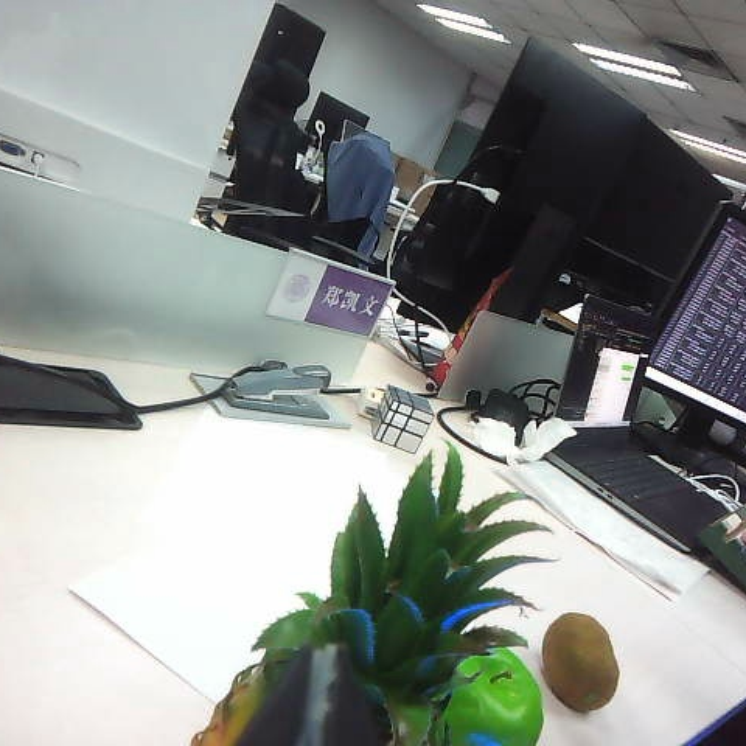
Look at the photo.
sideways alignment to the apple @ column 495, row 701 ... right 6.6 cm
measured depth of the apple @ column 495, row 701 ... 40.3 cm
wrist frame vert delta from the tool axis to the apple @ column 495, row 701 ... down 27.9 cm
